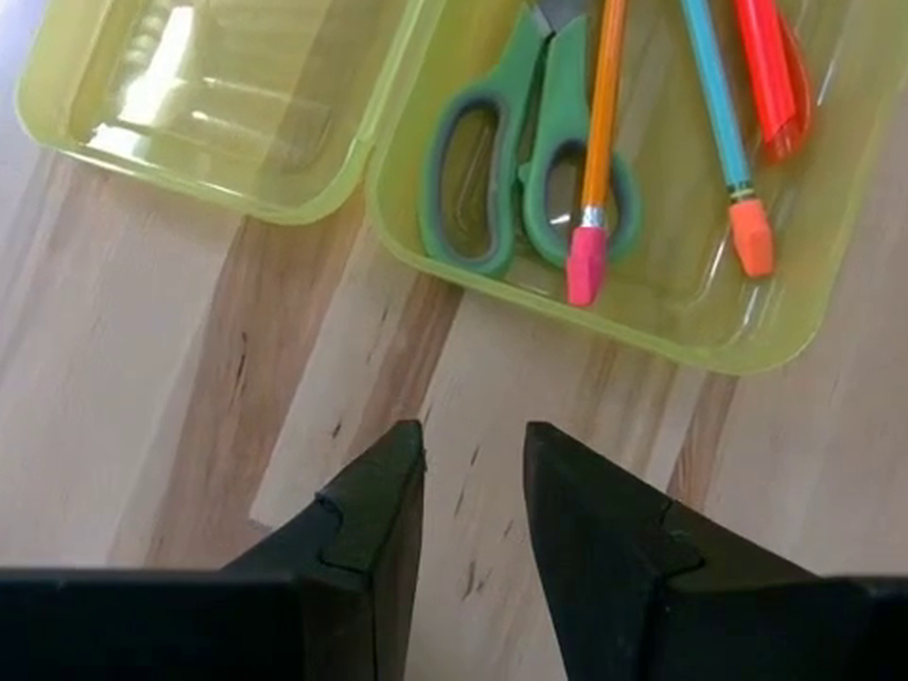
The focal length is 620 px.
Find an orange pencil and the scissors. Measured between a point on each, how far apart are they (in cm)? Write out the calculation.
Orange pencil: at (589, 239), depth: about 20.1 cm
Scissors: at (547, 38), depth: about 21.8 cm
Gap in the image plane: about 7.6 cm
Depth gap = 21.8 - 20.1 = 1.7 cm
Total distance = sqrt(gap in the image plane^2 + depth gap^2) = sqrt(7.6^2 + 1.7^2) = 7.8 cm
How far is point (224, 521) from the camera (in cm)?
22.7
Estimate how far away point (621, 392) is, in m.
0.213
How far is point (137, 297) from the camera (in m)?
0.235
